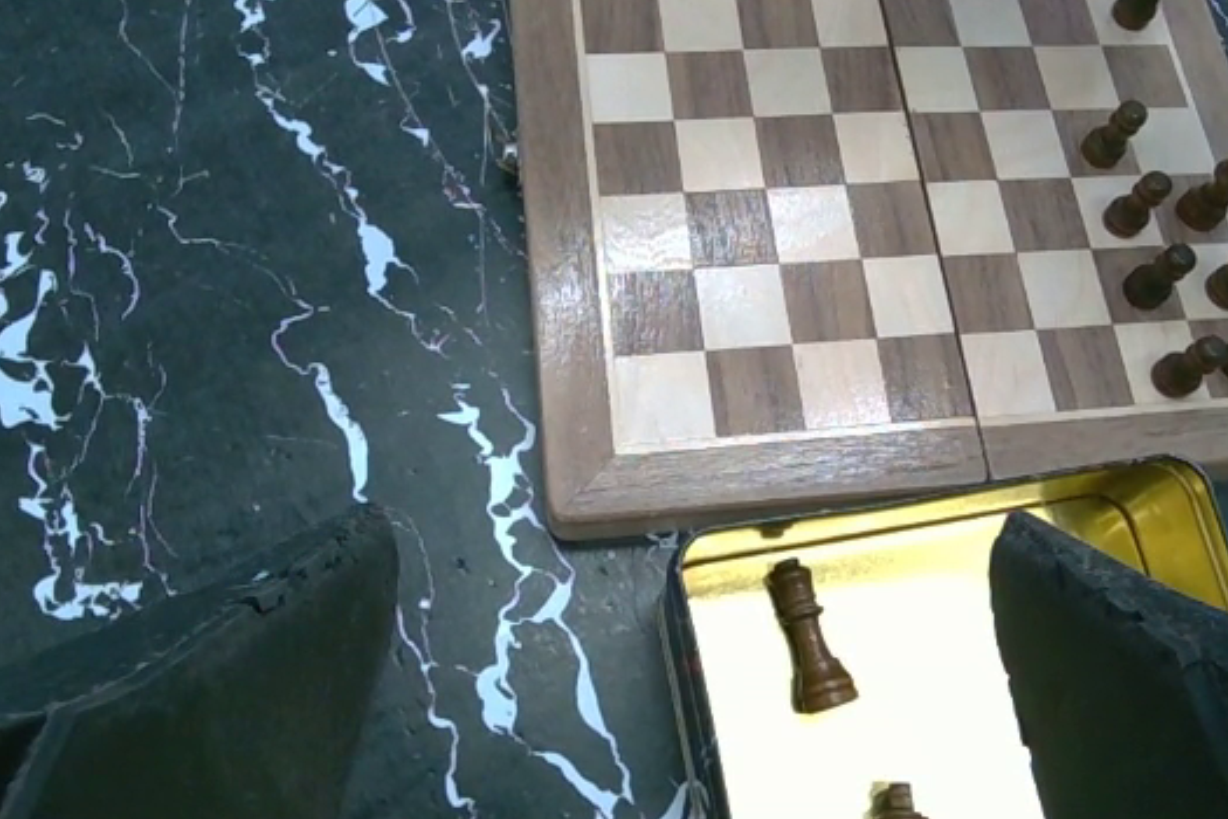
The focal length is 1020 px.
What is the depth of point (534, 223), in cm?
34.7
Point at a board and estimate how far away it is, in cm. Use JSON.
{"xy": [824, 54], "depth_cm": 38.5}
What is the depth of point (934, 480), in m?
0.329
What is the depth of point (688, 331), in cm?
33.8
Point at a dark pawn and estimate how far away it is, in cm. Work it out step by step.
Location: (1128, 214)
Opposite edges: (1111, 232), (1167, 175)
Apparent span = √((1167 - 1111)² + (232 - 175)²) = 80 px
Physical span ≈ 2.7 cm
Distance = focal length · physical span / apparent span = 1020 · 2.7 / 80 = 34.4 cm
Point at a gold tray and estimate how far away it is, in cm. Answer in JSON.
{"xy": [789, 768], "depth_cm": 31.3}
